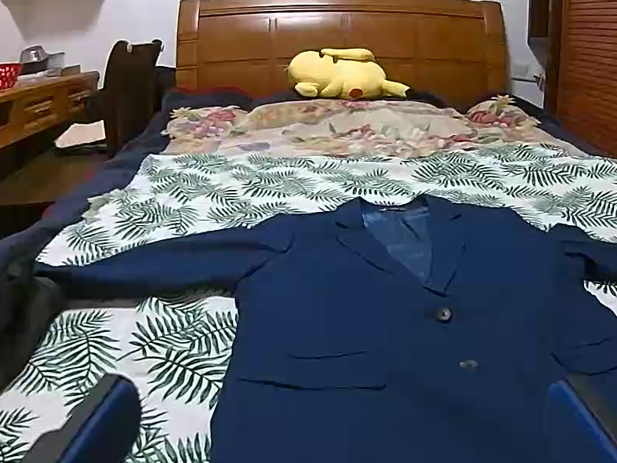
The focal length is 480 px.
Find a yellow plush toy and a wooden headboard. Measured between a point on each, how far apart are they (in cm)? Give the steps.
Yellow plush toy: pixel (333, 71), depth ≈ 183.3 cm
Wooden headboard: pixel (442, 45), depth ≈ 203.6 cm
Difference across the image ≈ 53.1 cm
Depth difference = 203.6 − 183.3 = 20.3 cm
Distance = √(difference across the image² + depth difference²) = √(53.1² + 20.3²) = 56.8 cm
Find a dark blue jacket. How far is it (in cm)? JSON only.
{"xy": [381, 421], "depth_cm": 36.8}
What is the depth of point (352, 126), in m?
1.66
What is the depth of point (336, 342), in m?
0.48
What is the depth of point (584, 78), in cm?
158.5
